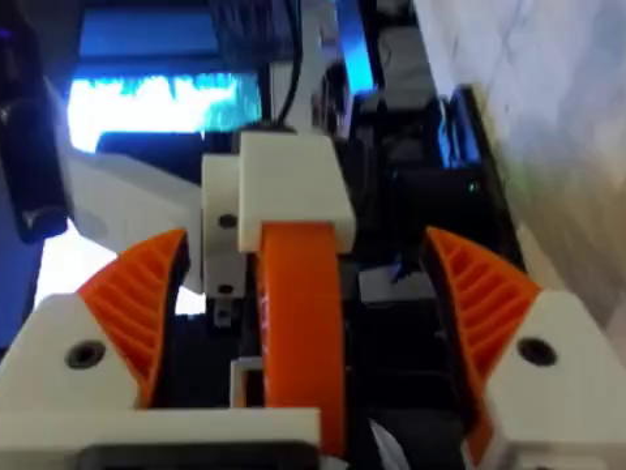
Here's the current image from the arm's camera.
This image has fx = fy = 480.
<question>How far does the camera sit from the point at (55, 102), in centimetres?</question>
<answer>Estimated at 23.3 centimetres.</answer>
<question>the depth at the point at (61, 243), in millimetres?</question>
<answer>Maybe 2251 millimetres.</answer>
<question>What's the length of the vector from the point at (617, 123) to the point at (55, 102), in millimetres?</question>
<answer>Estimated: 271 millimetres.</answer>
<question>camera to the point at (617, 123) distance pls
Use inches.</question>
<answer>It's 8.9 inches away.</answer>
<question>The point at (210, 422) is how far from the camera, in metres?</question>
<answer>Close to 0.094 metres.</answer>
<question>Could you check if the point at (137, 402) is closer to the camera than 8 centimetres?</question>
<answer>No</answer>
